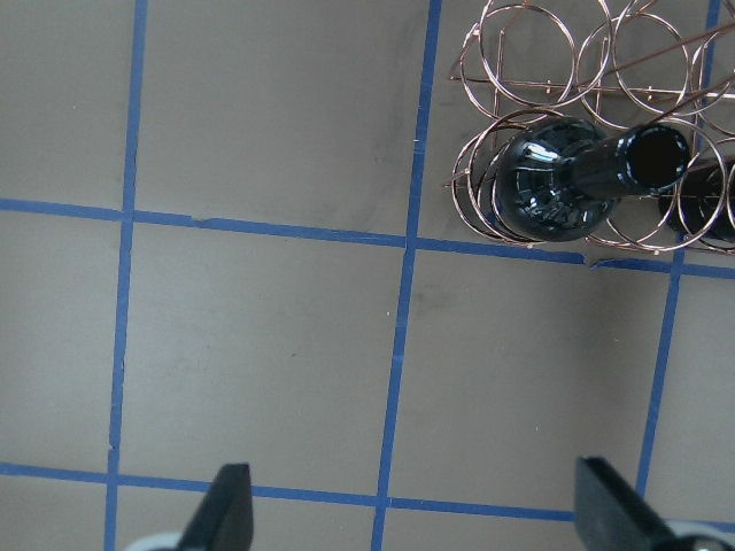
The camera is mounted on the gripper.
fingertip-to-basket @ (517, 45) distance (mm): 397
